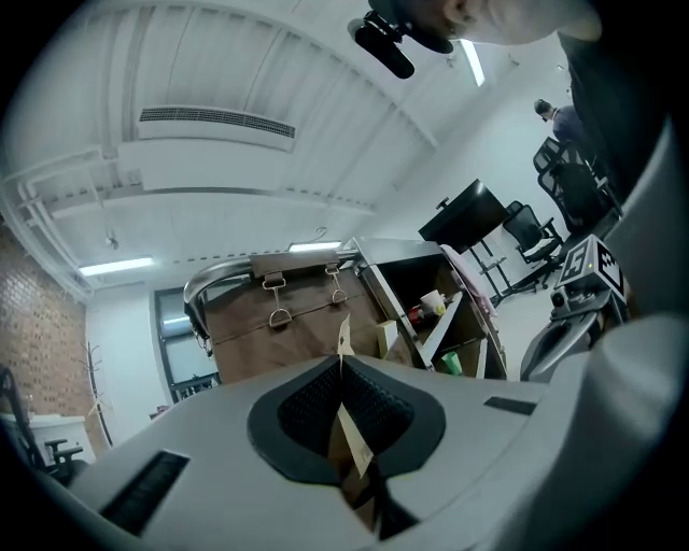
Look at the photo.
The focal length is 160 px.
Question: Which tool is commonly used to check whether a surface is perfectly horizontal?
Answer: A spirit level

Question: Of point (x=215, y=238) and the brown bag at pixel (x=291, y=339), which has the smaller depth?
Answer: Going with the brown bag at pixel (x=291, y=339).

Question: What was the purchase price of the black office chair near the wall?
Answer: The price of the chair cannot be determined from the photo.

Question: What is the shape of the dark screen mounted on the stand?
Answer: Rectangular

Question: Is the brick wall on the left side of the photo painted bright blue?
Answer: No, the brick wall is brownish in colour.

